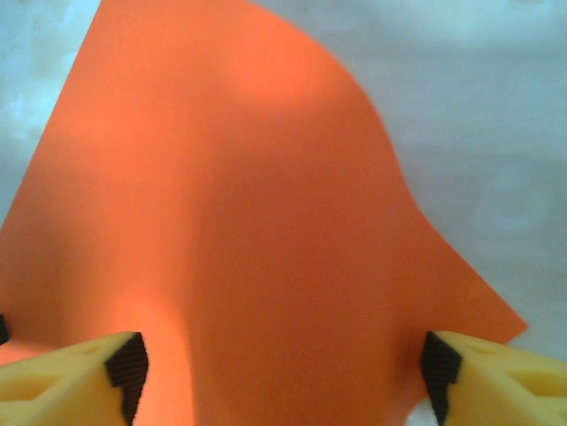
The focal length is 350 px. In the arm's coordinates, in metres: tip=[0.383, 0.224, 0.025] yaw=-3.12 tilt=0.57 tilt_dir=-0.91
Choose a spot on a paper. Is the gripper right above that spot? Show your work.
Paper: pixel (248, 204)
Spot straight below the gripper: (301, 332)
Error right in the image ≈ -0.017 m
Error up in the image ≈ 0.039 m
Image right, in the arm's axes = (cos(yaw), sin(yaw)) = (cos(-3.12), sin(-3.12)) = (-1.000, -0.022)
Image up, in the arm's axes = (-sin(yaw), cos(yaw)) = (0.022, -1.000)
Move = error right × image right + error up × image up = -0.017 × (-1.000, -0.022) + 0.039 × (0.022, -1.000) = (0.018, -0.039) m
Target = tip + move = (0.383, 0.224) + (0.018, -0.039) = (0.401, 0.185) m
Length of the move = √(0.018² + (-0.039)²) = 0.043 m
Lined up (within 0.02 m)? 0.043 ≥ 0.02, so no
